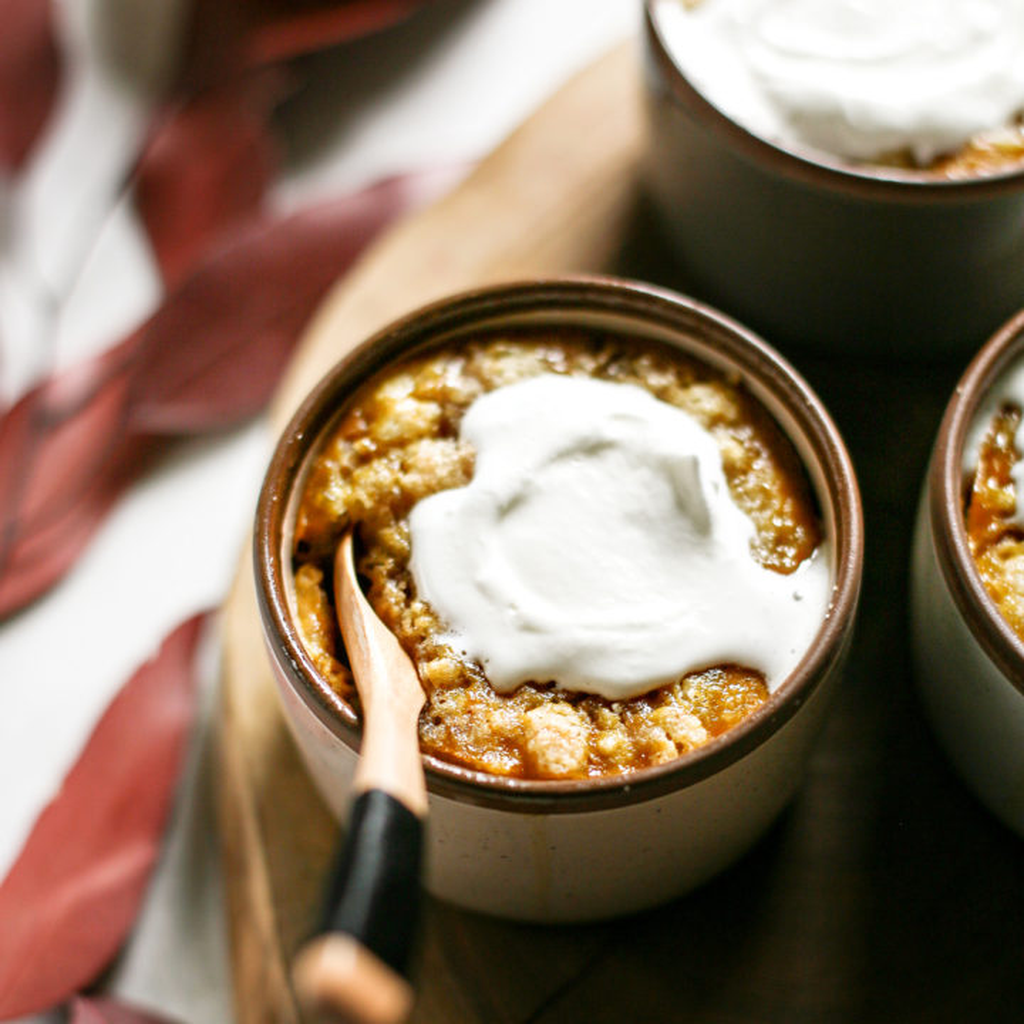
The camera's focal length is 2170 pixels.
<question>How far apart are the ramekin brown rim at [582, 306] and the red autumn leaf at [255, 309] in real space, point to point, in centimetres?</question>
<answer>9.5</answer>
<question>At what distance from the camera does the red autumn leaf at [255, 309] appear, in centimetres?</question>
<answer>41.5</answer>
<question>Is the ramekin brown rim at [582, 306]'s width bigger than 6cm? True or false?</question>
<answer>true</answer>
